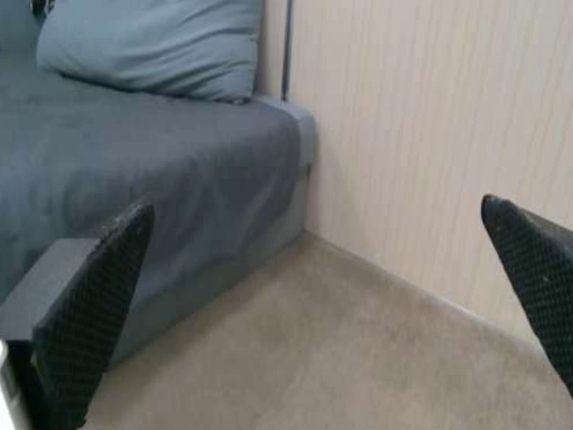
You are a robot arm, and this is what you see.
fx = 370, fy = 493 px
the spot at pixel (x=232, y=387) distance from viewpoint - 66.8 centimeters
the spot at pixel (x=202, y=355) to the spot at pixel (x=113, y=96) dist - 53.1 centimeters
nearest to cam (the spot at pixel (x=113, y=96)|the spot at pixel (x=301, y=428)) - the spot at pixel (x=301, y=428)
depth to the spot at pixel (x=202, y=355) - 71.7 centimeters
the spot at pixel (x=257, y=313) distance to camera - 82.7 centimeters
